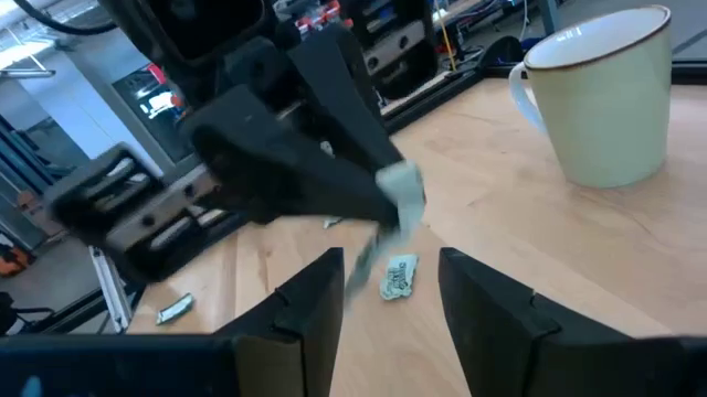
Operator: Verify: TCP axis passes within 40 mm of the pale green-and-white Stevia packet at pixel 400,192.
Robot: Yep.
